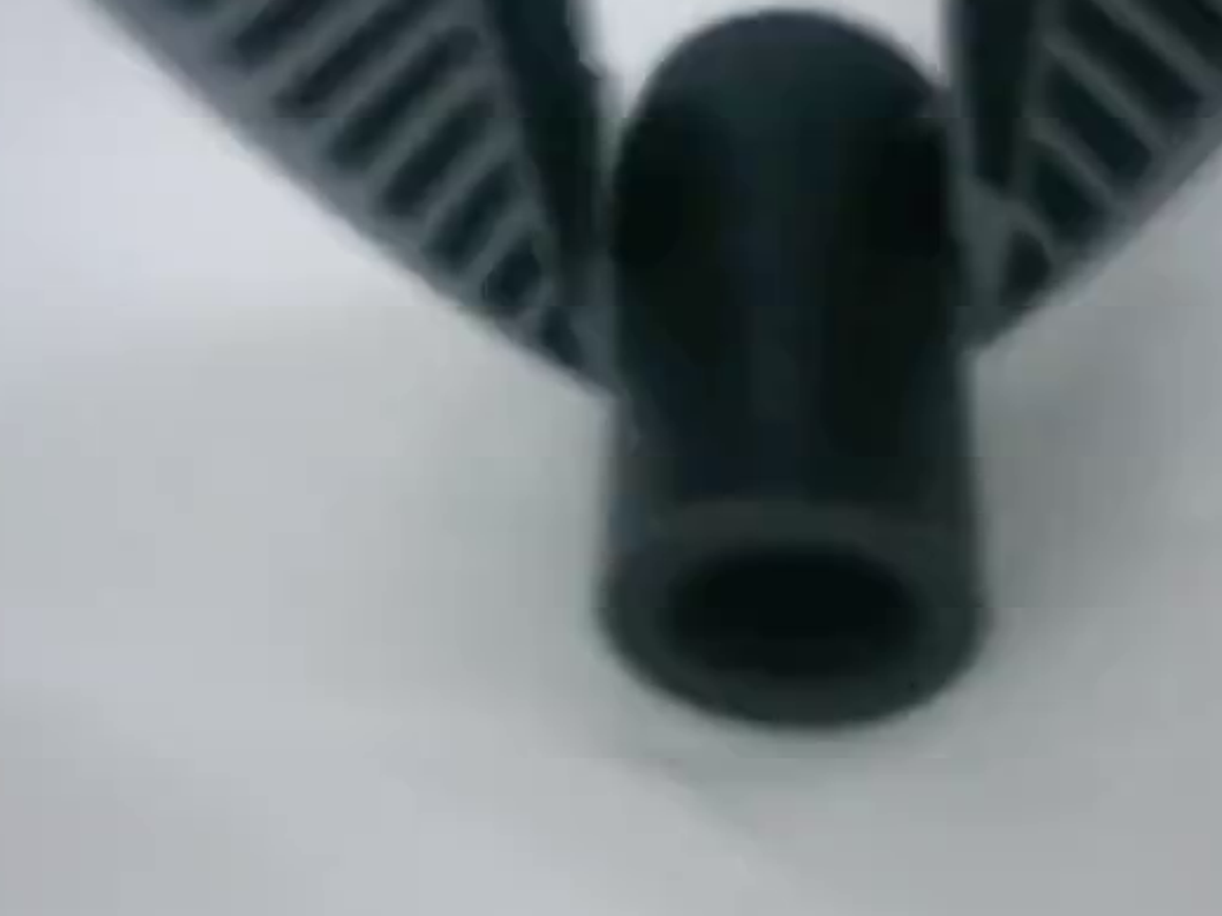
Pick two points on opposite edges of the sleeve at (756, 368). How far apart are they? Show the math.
Physical size ≈ 3.0 cm
Edges: (625, 368), (966, 368)
Apparent size = 966 - 625 = 341 px
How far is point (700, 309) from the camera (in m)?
0.09
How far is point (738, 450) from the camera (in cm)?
8.3
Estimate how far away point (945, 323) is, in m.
0.09
